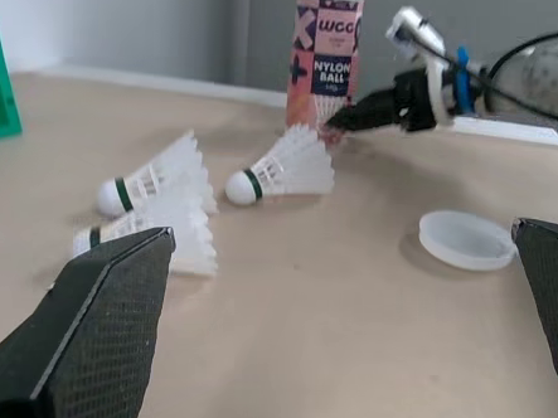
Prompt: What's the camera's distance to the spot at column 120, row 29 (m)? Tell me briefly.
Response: Looking through the camera, the spot at column 120, row 29 is about 0.894 m away.

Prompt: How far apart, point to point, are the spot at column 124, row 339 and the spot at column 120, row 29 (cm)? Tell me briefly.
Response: Straight-line distance, the spot at column 124, row 339 to the spot at column 120, row 29: 92.1 cm.

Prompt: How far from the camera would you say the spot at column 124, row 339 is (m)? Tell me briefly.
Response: The camera is separated from the spot at column 124, row 339 by 0.078 m.

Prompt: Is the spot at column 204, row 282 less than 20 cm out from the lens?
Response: No

